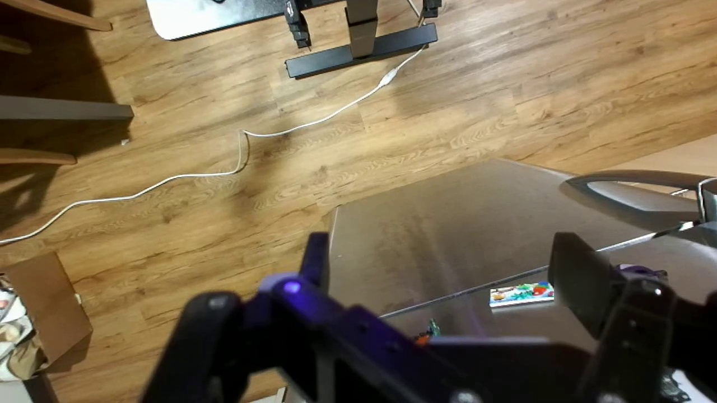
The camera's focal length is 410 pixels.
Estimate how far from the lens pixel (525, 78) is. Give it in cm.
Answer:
roughly 182.9 cm
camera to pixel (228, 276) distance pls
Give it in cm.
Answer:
roughly 205.5 cm
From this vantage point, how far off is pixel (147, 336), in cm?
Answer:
roughly 215.5 cm
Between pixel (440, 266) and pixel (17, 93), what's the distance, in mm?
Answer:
roughly 2146 mm
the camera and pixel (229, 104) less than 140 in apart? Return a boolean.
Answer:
true
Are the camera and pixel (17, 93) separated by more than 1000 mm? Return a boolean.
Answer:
true
